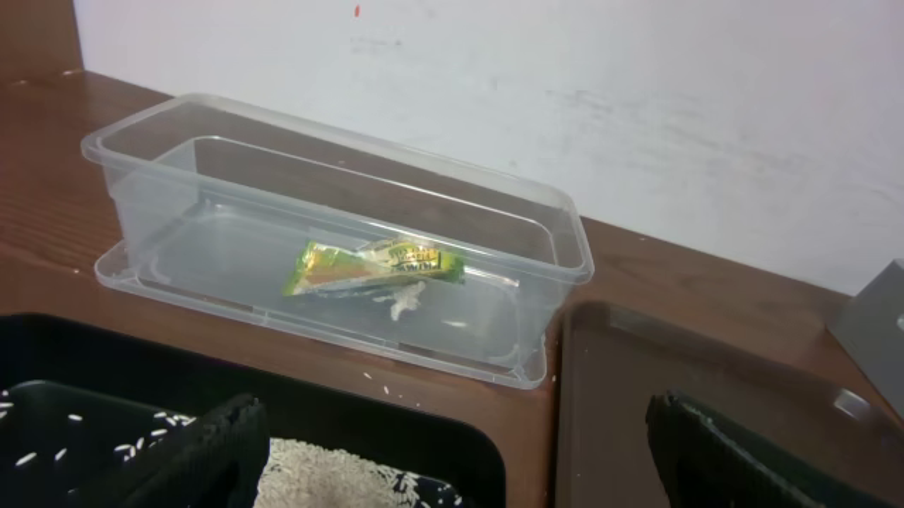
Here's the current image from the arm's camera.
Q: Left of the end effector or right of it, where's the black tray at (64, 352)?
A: Left
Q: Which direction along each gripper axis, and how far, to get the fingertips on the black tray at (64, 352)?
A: Left by 207 mm, down by 80 mm and forward by 122 mm
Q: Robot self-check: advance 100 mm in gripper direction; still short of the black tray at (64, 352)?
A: Yes
